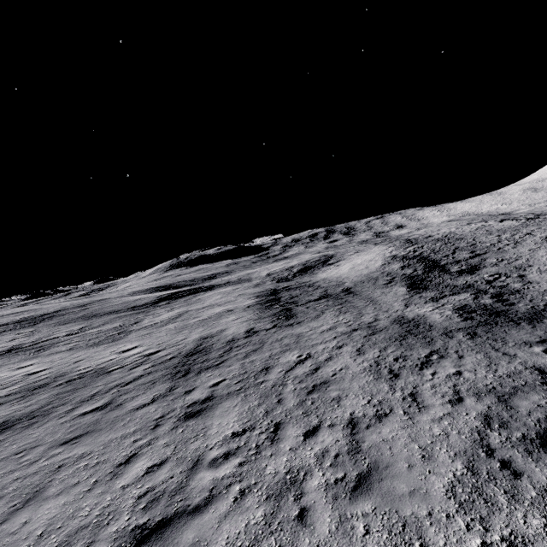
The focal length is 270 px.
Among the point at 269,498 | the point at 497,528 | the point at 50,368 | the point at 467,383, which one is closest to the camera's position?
the point at 497,528

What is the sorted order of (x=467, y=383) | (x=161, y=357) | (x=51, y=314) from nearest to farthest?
(x=467, y=383) → (x=161, y=357) → (x=51, y=314)

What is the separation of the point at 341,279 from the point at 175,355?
22.2 meters

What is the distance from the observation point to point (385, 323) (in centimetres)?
1535

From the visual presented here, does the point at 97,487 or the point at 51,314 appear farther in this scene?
the point at 51,314

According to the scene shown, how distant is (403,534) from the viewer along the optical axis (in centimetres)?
447

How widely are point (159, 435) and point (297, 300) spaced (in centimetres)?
1799

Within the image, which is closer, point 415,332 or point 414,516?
point 414,516

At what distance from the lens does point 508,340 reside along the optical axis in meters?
10.8

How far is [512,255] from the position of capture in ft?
90.0

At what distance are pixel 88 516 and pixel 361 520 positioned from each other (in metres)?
5.67

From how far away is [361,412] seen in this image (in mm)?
7848

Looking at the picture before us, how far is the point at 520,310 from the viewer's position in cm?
1427

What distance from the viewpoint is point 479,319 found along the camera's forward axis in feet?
45.4

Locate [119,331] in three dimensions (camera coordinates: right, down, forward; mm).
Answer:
(-14401, 5385, 25531)

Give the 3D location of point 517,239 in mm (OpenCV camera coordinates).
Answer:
(29498, -4081, 33062)

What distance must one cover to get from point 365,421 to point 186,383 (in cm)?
776

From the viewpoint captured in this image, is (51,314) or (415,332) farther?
(51,314)

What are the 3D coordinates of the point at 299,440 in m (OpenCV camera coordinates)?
(0.68, 4.35, 7.12)

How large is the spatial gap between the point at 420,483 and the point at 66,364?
21.2 m

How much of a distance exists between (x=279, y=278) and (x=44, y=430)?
3756cm

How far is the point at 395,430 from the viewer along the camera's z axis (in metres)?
6.89

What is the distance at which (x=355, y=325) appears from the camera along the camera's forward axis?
1581 cm
